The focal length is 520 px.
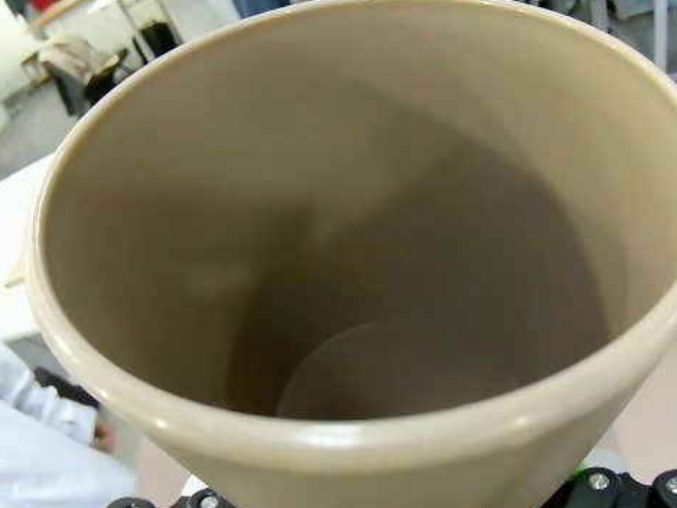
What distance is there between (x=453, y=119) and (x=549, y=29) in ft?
0.106

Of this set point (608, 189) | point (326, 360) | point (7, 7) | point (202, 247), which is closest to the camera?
point (608, 189)

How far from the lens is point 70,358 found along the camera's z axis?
5.4 centimetres

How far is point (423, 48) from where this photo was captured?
11.0 centimetres

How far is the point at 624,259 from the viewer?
91 mm

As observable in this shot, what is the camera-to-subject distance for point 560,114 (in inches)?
3.85

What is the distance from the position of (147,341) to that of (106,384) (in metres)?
0.045

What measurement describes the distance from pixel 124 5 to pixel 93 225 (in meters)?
3.539

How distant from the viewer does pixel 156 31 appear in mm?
3418

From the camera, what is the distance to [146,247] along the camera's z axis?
9.9cm

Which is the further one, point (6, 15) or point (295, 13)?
point (6, 15)

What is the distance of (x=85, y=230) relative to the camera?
8.2 centimetres

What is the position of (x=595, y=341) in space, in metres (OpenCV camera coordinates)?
(0.055, 0.019, 0.104)

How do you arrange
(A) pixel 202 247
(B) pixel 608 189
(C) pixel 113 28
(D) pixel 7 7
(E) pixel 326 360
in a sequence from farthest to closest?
(D) pixel 7 7
(C) pixel 113 28
(E) pixel 326 360
(A) pixel 202 247
(B) pixel 608 189

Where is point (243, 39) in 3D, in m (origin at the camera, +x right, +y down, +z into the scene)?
(-0.021, -0.046, 0.105)

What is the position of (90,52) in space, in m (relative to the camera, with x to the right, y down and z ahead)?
(-1.793, -1.428, 3.295)

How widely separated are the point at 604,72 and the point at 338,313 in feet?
0.317

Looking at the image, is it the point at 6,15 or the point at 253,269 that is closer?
the point at 253,269

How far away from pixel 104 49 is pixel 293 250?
4141 mm

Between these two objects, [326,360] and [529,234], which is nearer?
[529,234]

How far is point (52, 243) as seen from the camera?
0.235 ft

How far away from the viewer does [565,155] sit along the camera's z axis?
0.332 ft

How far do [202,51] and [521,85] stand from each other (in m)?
0.067
